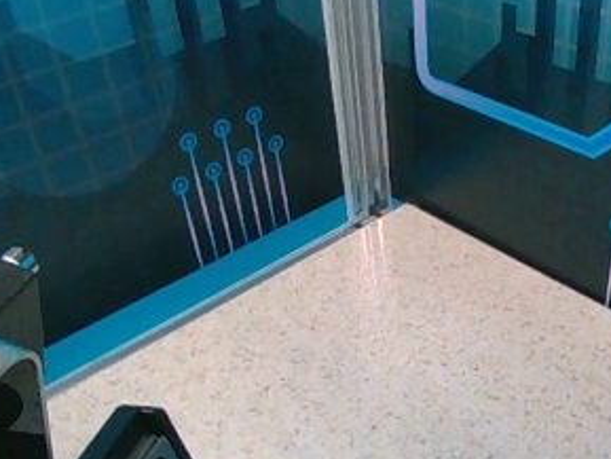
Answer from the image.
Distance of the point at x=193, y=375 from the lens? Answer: 72.9 cm
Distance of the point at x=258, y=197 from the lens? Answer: 89.1 cm
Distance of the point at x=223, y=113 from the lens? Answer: 82.2 cm
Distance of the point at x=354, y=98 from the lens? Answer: 88.6 cm
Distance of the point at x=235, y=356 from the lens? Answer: 74.3 cm
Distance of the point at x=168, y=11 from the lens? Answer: 74.8 cm
